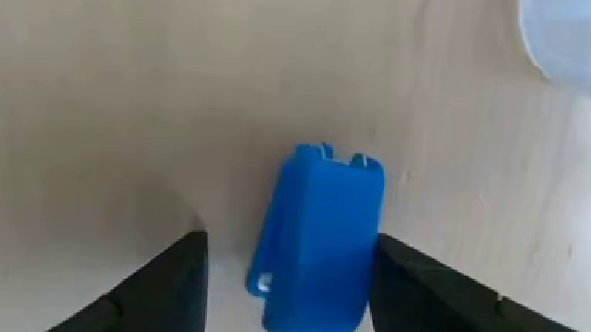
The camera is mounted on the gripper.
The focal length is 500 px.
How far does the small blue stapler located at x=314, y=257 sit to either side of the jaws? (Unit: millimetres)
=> Right by 3 mm.
